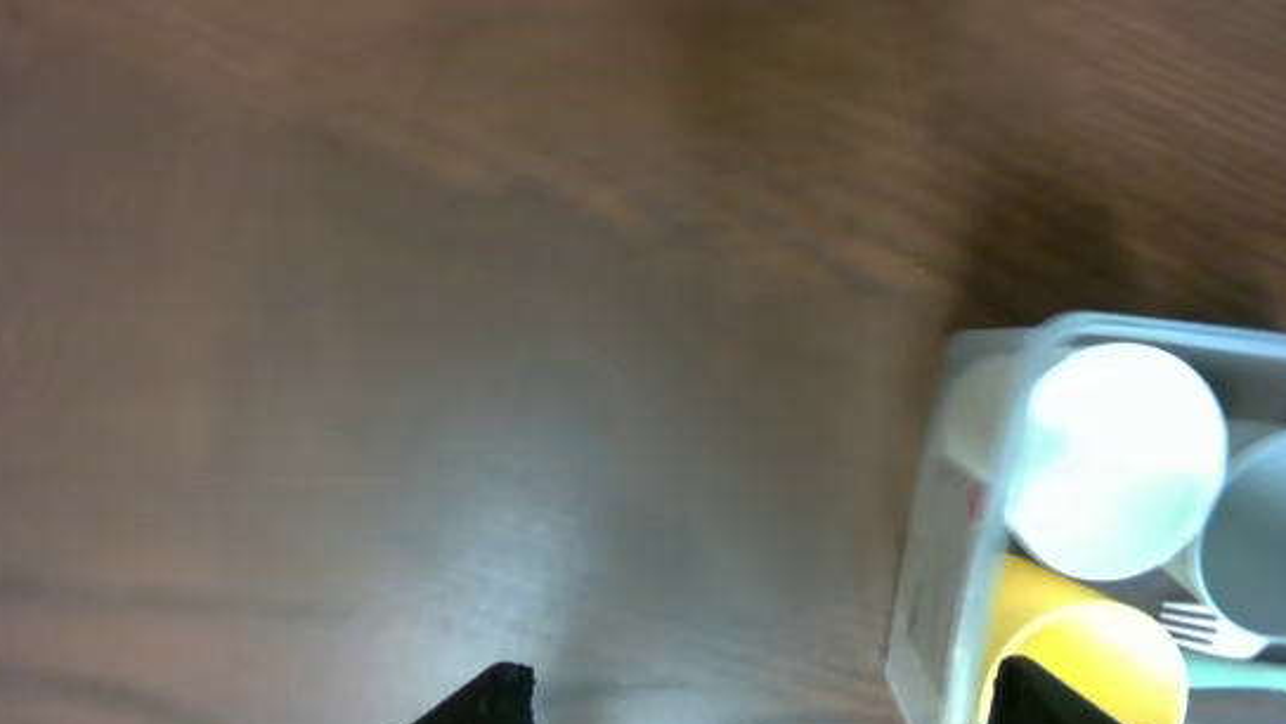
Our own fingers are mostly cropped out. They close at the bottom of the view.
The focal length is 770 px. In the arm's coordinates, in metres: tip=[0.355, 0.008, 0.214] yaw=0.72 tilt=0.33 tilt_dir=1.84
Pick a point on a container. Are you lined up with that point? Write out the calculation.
Container: pixel (930, 592)
Where the gripper would land: (662, 422)
Offset right in the picture ≈ 0.099 m
Offset up in the picture ≈ -0.060 m
Picture right, in the arm's axes = (cos(yaw), sin(yaw)) = (cos(0.72), sin(0.72)) = (0.752, 0.659)
Picture up, in the arm's axes = (-sin(yaw), cos(yaw)) = (-0.659, 0.752)
Move = offset right · picture right + offset up · picture up = 0.099 · (0.752, 0.659) + (-0.060) · (-0.659, 0.752) = (0.114, 0.020) m
New position = tip + move = (0.355, 0.008) + (0.114, 0.020) = (0.469, 0.028) m
Length of the move = √(0.114² + 0.020²) = 0.116 m
Lined up (within 0.02 m)? 0.116 ≥ 0.02, so no
